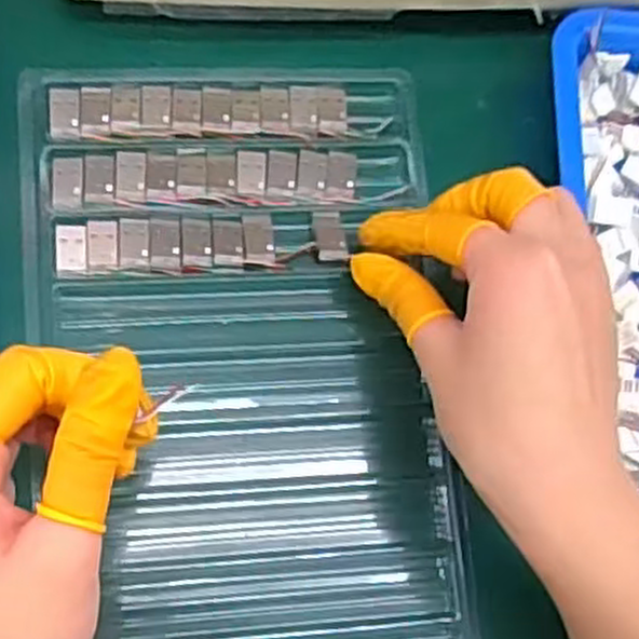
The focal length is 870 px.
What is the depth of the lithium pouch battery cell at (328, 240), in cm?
35.4
